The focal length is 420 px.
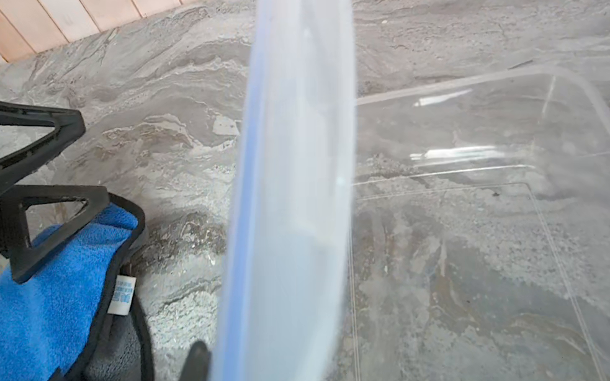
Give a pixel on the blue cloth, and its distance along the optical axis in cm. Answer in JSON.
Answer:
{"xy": [47, 294], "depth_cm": 28.6}

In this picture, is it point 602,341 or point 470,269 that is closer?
point 602,341

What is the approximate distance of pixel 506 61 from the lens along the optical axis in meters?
0.348

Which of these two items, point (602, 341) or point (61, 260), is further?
point (61, 260)

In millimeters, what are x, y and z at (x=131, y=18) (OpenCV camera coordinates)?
(-268, -246, 580)

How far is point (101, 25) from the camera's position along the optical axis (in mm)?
585

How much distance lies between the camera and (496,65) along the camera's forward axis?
34.9 cm

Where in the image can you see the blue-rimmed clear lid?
(295, 146)

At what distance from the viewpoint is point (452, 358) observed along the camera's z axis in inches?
10.33

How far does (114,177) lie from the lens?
404 millimetres

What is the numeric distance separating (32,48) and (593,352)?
2.485 ft

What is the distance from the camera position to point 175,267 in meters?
0.335

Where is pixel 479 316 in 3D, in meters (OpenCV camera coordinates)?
(0.095, 0.064, 0.269)

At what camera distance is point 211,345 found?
0.976ft

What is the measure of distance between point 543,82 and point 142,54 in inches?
16.85

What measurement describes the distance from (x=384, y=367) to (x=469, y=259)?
80 millimetres

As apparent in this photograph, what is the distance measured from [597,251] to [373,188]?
0.418ft

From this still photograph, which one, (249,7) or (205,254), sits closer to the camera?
(205,254)

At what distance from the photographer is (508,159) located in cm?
30.9
